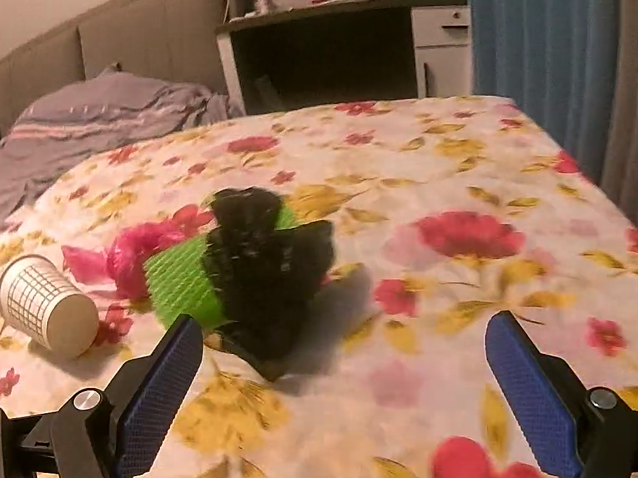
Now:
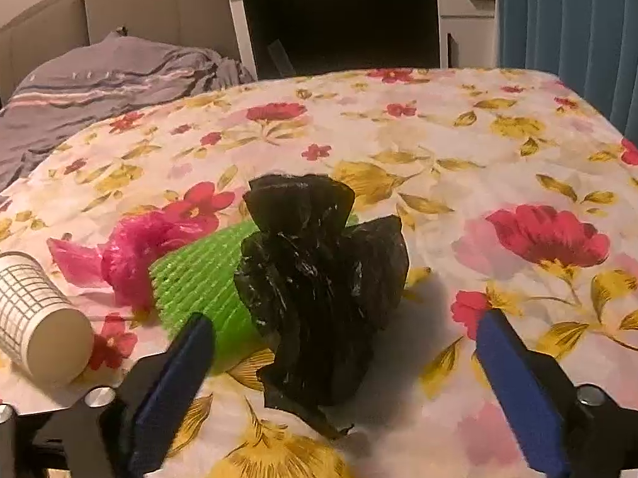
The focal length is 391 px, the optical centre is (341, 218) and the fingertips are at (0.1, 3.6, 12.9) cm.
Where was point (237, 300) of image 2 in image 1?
[208, 283]
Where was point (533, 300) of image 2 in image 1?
[444, 284]
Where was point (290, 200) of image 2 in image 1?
[239, 206]
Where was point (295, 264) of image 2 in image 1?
[242, 249]
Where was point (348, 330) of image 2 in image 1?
[284, 303]
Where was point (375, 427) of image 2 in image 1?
[304, 375]
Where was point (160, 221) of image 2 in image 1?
[152, 230]
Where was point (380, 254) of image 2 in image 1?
[304, 246]
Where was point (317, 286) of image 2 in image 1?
[254, 265]
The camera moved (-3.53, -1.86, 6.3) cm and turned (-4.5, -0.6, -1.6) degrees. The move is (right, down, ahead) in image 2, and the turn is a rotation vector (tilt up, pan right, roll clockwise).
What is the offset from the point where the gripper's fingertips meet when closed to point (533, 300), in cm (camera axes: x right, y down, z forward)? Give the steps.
Match in image 1: (444, 284)
Lens distortion: too large to triangulate
Depth by eye ~ 19.5 cm
Right of the camera ~ 10.6 cm
Down from the camera ~ 4.5 cm
Offset = (right, down, depth) - fingertips = (10.6, 4.5, 19.5) - (0.1, 3.6, 12.9) = (10.5, 0.9, 6.6) cm
Would closing now pinch that exact spot? no
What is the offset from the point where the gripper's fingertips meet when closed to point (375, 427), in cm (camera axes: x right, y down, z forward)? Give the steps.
Match in image 1: (304, 375)
Lens distortion: too large to triangulate
Depth by eye ~ 15.2 cm
Right of the camera ~ 1.5 cm
Down from the camera ~ 9.1 cm
Offset = (right, down, depth) - fingertips = (1.5, 9.1, 15.2) - (0.1, 3.6, 12.9) = (1.4, 5.5, 2.3) cm
Would closing now pinch that exact spot? no
